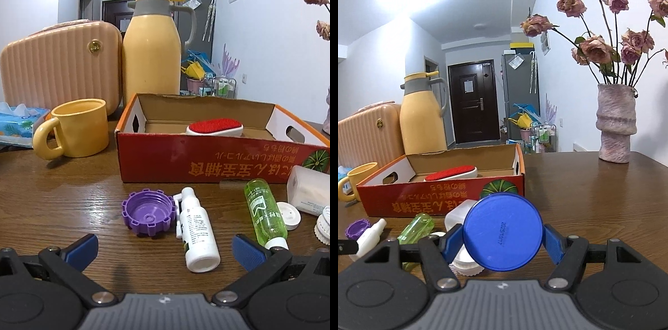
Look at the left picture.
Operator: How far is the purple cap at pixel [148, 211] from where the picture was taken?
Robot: ~22.0 centimetres
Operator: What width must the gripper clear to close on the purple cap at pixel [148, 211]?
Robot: ~5.1 centimetres
